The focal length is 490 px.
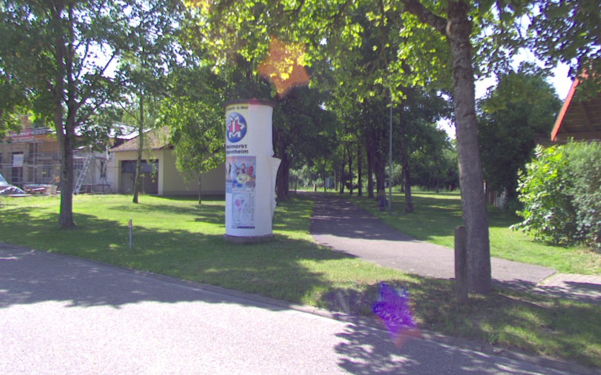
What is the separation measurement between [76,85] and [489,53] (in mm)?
10283

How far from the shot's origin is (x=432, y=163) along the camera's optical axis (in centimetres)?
2380

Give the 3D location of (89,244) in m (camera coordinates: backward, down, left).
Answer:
(-11.82, 1.34, 5.16)

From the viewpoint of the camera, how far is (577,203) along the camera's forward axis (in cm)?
1159

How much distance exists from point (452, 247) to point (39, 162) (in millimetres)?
39674

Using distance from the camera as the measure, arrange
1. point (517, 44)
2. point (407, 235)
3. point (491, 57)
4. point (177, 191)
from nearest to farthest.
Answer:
point (517, 44) < point (491, 57) < point (407, 235) < point (177, 191)

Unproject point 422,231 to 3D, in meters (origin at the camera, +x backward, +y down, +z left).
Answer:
(-14.96, 1.28, -3.66)

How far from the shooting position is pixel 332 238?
13195mm

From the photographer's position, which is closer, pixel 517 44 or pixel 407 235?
pixel 517 44

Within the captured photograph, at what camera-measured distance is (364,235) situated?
14.0m

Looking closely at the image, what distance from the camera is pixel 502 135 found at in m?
21.3

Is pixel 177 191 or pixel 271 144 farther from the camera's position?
pixel 177 191

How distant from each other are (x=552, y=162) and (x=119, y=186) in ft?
104

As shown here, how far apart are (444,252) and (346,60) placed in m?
4.76

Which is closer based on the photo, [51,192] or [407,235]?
[407,235]

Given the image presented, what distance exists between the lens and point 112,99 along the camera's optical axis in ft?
47.7

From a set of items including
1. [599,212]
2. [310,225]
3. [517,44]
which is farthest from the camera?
[310,225]

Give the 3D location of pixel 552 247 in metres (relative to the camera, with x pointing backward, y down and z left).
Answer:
(-11.14, 1.28, -5.56)

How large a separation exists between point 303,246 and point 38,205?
19.7 metres

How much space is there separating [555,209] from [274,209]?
647cm

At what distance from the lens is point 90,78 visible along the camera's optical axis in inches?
518

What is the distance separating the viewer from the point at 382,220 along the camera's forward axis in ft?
64.4

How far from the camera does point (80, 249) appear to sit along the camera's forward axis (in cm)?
1079
